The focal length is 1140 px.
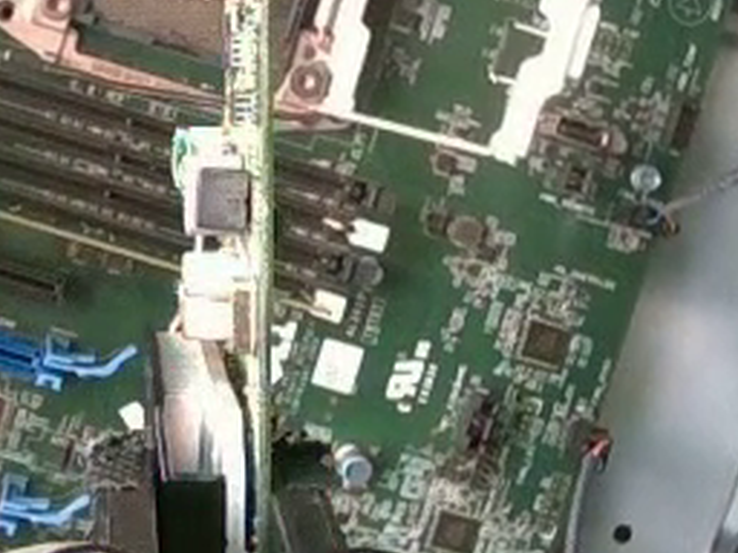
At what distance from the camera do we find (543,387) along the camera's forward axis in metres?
0.336

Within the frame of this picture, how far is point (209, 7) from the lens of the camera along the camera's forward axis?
0.977ft

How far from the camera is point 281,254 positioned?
0.311m

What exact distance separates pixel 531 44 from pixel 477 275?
65mm

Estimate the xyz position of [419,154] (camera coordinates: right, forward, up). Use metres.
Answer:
(0.013, 0.319, 0.034)

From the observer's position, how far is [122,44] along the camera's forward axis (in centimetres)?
29.5

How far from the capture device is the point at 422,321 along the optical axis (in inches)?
12.82

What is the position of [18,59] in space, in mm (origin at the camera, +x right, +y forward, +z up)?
(-93, 290, 58)

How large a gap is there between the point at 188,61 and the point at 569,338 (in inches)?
5.14

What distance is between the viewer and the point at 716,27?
332mm

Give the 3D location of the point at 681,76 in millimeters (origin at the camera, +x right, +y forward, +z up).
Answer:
(85, 332, 56)

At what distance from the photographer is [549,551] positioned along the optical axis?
1.126ft

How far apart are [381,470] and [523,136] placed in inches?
4.25

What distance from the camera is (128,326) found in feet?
1.004

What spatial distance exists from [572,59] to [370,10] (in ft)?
0.195

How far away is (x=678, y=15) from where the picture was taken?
0.329 m

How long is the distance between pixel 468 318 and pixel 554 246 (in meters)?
0.031
